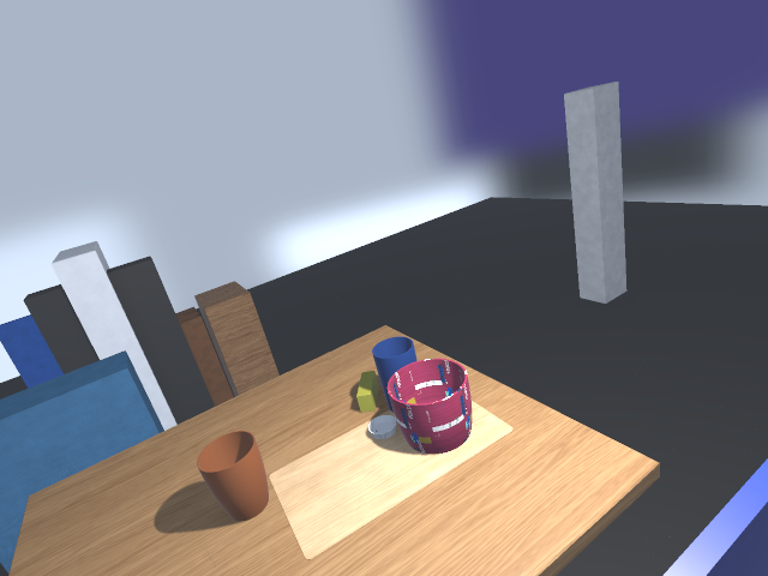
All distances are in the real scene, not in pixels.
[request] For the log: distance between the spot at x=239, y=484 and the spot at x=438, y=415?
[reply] approx. 32.0 cm
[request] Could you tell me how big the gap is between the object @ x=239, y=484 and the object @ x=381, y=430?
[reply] approx. 19.3 cm
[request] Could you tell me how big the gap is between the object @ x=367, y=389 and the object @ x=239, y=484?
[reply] approx. 22.3 cm
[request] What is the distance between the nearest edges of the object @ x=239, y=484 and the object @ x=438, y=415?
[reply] approx. 22.6 cm
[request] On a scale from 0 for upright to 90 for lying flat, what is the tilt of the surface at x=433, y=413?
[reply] approx. 1 deg
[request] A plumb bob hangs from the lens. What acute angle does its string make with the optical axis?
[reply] approx. 70 deg
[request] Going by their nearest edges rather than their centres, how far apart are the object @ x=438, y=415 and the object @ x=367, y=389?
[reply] approx. 8.4 cm
